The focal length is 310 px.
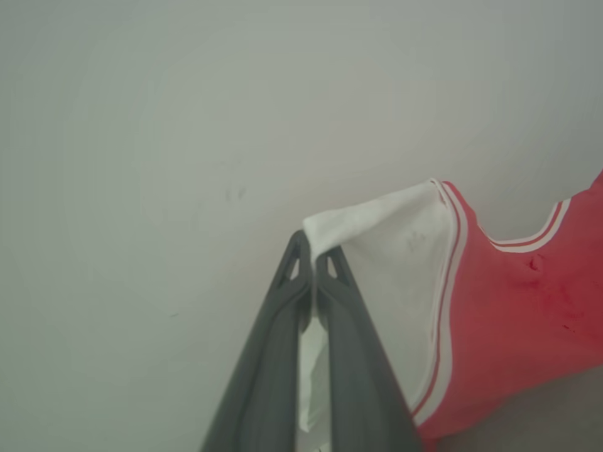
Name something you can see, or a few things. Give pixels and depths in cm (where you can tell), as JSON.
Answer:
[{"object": "garment", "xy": [597, 310]}, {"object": "plain pale wall", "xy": [116, 126], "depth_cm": 26.1}]

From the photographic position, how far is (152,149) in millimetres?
273

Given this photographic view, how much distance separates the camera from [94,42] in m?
0.236

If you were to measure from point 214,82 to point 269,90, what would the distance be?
4.7cm

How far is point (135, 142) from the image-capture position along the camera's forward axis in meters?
0.268

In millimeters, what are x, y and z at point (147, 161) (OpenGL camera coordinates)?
(-133, 57, -276)

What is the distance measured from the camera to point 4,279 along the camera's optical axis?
0.288 metres

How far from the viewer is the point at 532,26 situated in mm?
297

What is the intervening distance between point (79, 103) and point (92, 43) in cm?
4.7

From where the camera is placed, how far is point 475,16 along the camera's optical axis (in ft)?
0.926

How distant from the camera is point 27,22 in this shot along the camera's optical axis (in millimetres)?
223

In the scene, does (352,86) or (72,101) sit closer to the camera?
(72,101)

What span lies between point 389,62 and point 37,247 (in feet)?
1.193

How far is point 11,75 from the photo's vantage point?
23.3cm

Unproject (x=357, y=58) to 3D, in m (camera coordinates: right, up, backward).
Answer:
(0.052, 0.157, -0.277)

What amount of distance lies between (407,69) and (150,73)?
0.234 m

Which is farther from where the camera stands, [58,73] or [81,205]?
[81,205]
